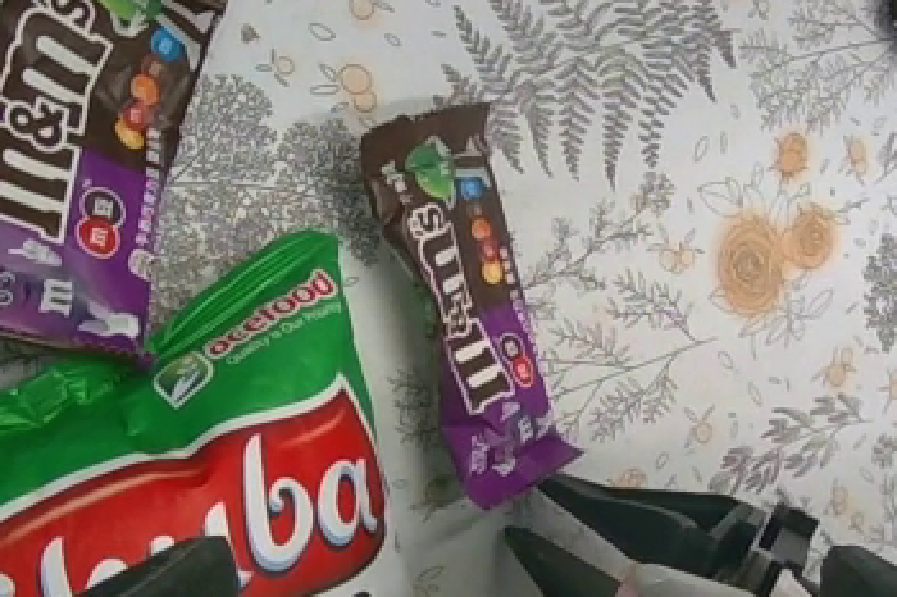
If a vertical line through the gripper splits the frame and I delete the piece holding the stray packet at [37, 242], is it the right or left piece that gets deleted?
Answer: left
Relative to the stray packet at [37, 242], is a leftward gripper move in the camera view a move toward or away from it?
Answer: toward
